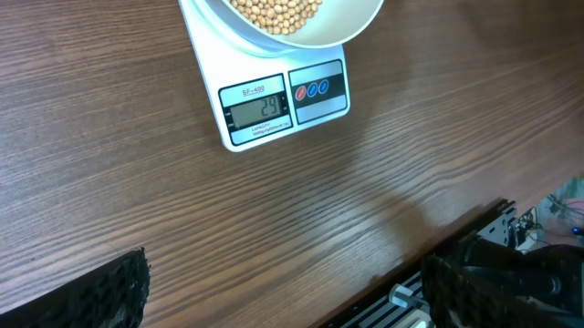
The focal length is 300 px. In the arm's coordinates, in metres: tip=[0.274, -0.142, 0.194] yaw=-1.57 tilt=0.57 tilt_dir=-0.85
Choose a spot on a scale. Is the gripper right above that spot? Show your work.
Scale: pixel (278, 89)
Going straight down, the gripper lands at: (196, 180)
Offset right in the picture ≈ 0.076 m
Offset up in the picture ≈ 0.089 m
Picture right, in the arm's axes = (cos(yaw), sin(yaw)) = (cos(-1.57), sin(-1.57)) = (0.001, -1.000)
Picture up, in the arm's axes = (-sin(yaw), cos(yaw)) = (1.000, 0.001)
Move = offset right · picture right + offset up · picture up = 0.076 · (0.001, -1.000) + 0.089 · (1.000, 0.001) = (0.089, -0.076) m
Goal = tip + move = (0.274, -0.142) + (0.089, -0.076) = (0.363, -0.218) m
Length of the move = √(0.089² + (-0.076)²) = 0.117 m
Lined up (within 0.02 m)? 0.117 ≥ 0.02, so no
